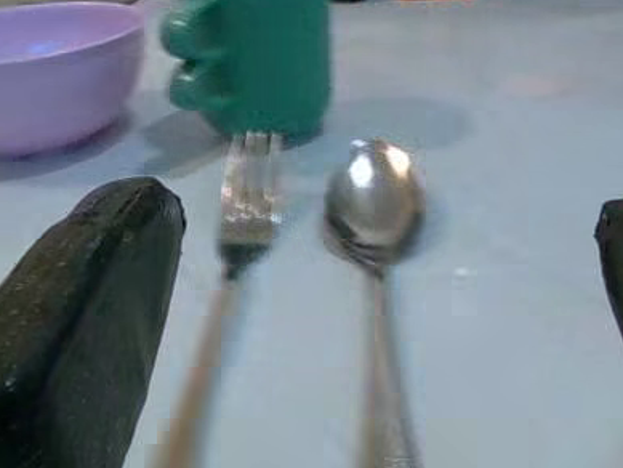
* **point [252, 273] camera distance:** 255 mm.
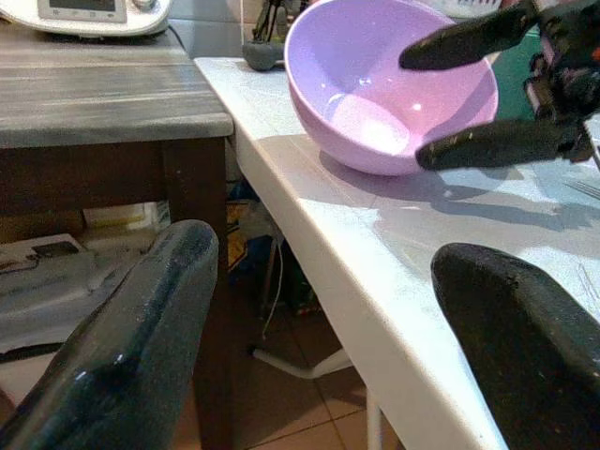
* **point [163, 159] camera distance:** 365 mm.
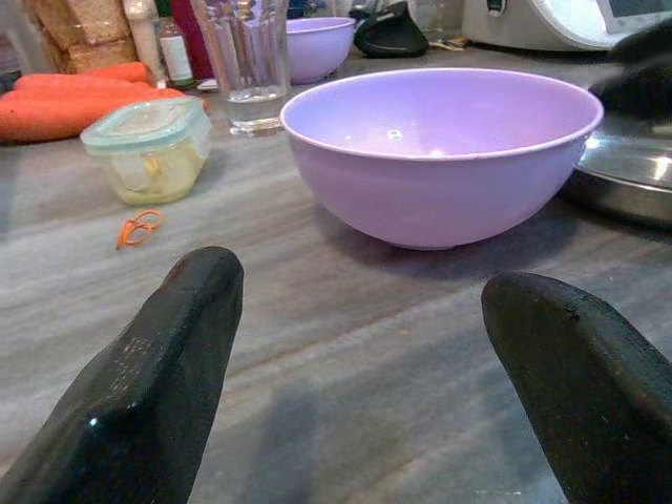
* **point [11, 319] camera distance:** 193 mm.
